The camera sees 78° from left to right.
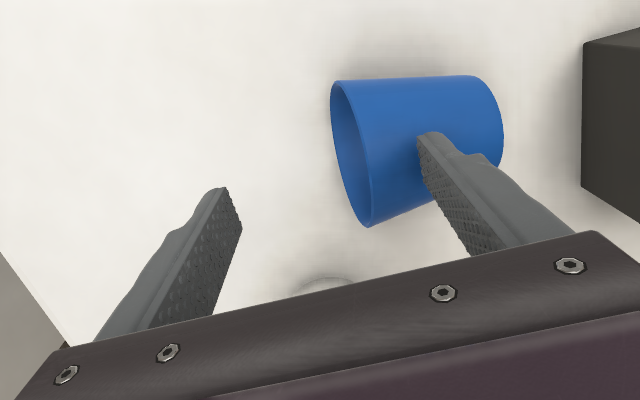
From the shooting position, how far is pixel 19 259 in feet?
0.96

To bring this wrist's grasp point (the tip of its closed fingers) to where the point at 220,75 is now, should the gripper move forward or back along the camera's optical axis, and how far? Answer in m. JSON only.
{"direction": "forward", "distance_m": 0.058}

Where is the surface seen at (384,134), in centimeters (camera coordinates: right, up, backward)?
(3.0, 3.1, -18.5)

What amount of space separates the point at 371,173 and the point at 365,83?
50mm

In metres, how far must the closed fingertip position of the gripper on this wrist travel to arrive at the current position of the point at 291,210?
0.10

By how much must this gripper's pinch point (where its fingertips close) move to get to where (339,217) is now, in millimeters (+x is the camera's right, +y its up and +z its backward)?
(12, -20, -102)

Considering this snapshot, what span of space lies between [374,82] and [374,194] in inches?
2.34

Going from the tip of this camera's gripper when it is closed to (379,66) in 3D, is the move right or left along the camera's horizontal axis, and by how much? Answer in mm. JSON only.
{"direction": "right", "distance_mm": 34}

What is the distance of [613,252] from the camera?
65 mm

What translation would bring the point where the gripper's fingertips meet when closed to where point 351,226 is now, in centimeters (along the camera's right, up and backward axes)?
(2.1, -2.7, -10.6)

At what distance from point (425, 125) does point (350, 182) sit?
0.08 metres

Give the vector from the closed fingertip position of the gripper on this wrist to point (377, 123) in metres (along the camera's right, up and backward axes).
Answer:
(0.025, 0.029, 0.000)

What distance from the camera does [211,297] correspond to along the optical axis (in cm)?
14.1

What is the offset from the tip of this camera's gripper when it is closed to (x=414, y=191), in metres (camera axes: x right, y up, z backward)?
(0.045, -0.003, -0.014)

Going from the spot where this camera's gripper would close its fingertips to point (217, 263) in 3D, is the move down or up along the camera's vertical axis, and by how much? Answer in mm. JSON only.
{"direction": "down", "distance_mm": 32}

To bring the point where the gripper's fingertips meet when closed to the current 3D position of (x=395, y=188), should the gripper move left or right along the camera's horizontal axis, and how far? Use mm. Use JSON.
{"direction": "right", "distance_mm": 34}

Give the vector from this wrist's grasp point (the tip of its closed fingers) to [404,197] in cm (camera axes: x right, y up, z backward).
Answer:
(4.0, -0.6, -1.4)

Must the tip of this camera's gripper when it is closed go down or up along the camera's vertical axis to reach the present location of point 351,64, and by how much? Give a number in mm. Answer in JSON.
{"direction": "up", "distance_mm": 76}

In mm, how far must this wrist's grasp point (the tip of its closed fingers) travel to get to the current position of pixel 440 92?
76

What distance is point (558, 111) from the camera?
0.851ft
